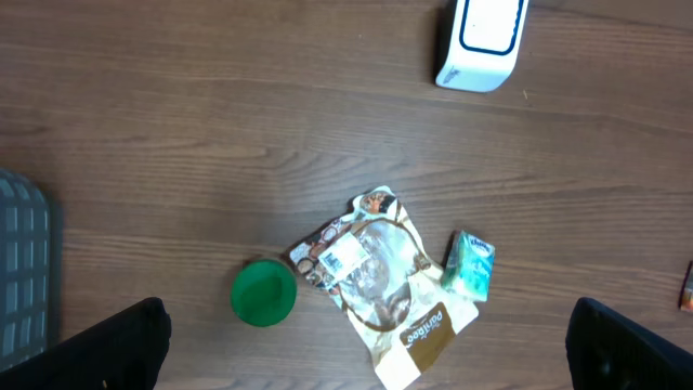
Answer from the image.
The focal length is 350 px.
the spot at 321,87 camera depth (metres):
0.467
the spot at 360,39 camera depth (metres):
0.480
the spot at 90,225 camera depth (metres):
0.416
the spot at 648,218 camera depth (metres):
0.514
the spot at 513,113 camera depth (metres):
0.501
the spot at 534,317 camera depth (metres):
0.478
measured depth of the spot at 417,177 (metres):
0.474
the spot at 360,39 ↔ the spot at 417,177 distance (metres):
0.204
